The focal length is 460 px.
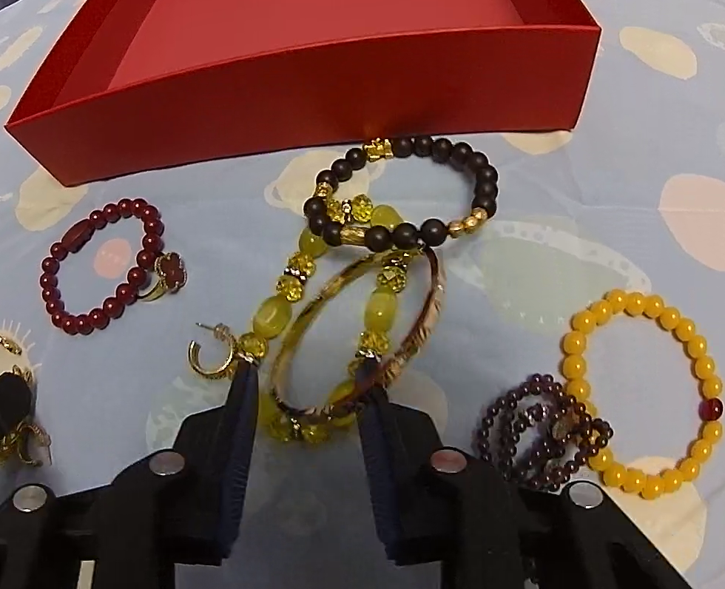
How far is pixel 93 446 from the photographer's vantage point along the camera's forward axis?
135 mm

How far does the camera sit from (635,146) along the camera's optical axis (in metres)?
0.158

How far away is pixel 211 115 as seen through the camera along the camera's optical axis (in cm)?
15.4

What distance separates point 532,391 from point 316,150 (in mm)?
119

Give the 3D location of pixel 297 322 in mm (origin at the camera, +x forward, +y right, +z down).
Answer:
(147, -21, 9)

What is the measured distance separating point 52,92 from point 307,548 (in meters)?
0.227

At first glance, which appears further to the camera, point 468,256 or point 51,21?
point 51,21

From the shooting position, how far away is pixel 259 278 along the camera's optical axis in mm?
155

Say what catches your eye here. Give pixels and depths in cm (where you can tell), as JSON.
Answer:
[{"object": "tilted gold bangle", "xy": [419, 336]}, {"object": "orange bracelet", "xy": [642, 388]}, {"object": "red box", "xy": [305, 101], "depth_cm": 15.1}]

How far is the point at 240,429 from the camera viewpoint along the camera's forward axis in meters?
0.092

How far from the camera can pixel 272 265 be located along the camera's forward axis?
15.6 cm

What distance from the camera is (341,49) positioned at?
0.426 ft

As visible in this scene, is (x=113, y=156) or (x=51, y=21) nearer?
(x=113, y=156)

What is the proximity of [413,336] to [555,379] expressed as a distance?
4.6 cm

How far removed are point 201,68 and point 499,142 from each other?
0.113 meters

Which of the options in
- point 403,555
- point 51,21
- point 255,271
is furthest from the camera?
point 51,21

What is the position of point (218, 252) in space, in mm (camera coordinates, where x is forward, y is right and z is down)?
(161, -52, -15)

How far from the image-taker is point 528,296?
14.0 centimetres
